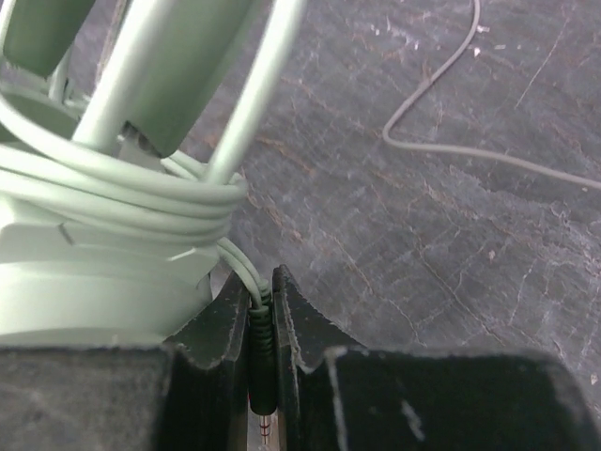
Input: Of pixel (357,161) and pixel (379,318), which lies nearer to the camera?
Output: Pixel (379,318).
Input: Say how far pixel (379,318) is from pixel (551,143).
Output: 0.162m.
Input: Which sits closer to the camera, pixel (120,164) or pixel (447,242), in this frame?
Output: Pixel (120,164).
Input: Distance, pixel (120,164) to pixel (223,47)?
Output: 0.040m.
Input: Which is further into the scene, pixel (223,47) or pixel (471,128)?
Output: Pixel (471,128).
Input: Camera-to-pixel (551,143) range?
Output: 0.267m.
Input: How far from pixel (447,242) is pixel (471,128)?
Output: 0.086m.
